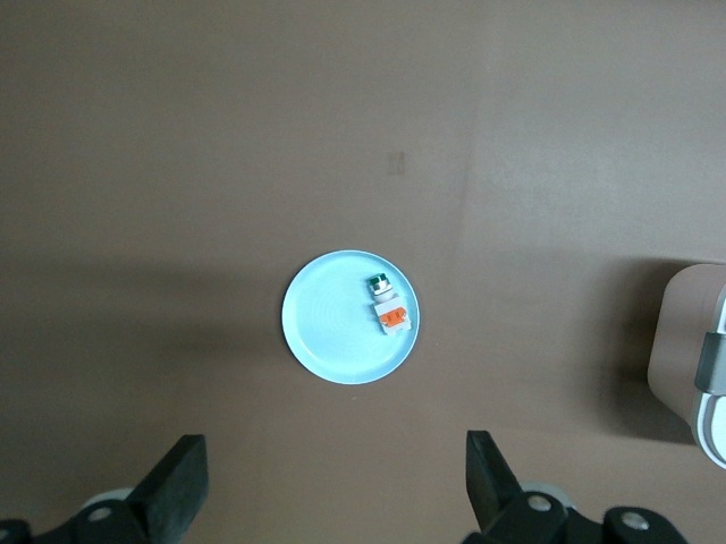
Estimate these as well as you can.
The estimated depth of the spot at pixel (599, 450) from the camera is 62.2 cm.
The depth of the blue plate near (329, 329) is 60.4 cm.
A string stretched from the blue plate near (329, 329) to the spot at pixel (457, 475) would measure 28.4 cm.
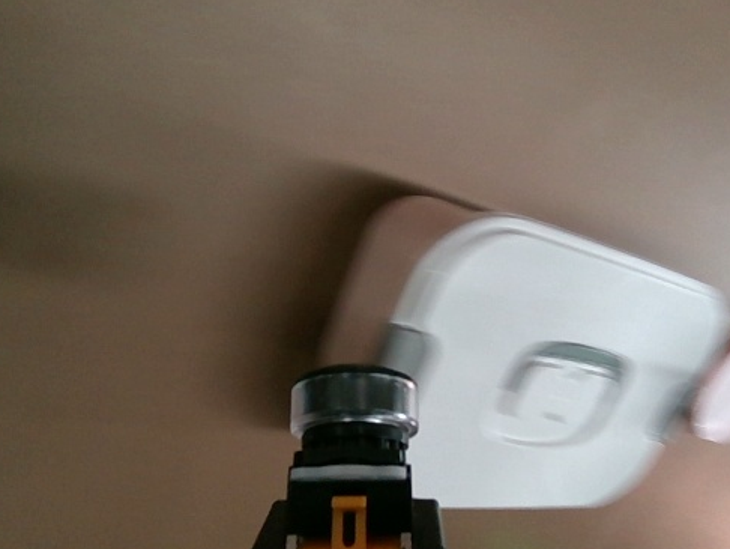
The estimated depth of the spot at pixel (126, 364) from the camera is 47.3 cm.
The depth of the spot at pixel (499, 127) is 51.0 cm.
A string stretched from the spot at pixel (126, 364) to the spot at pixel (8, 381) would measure 8.3 cm.
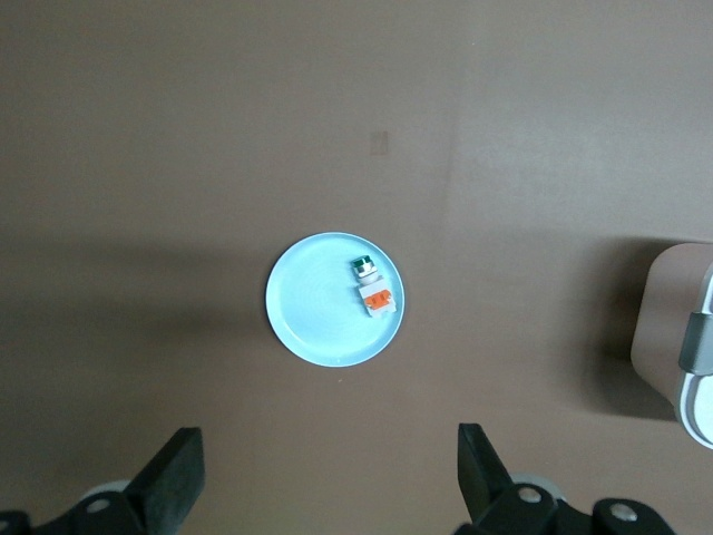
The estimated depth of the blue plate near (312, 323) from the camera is 59.2 cm.
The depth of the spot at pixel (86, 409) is 62.2 cm.
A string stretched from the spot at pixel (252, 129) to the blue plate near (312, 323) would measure 26.6 cm.
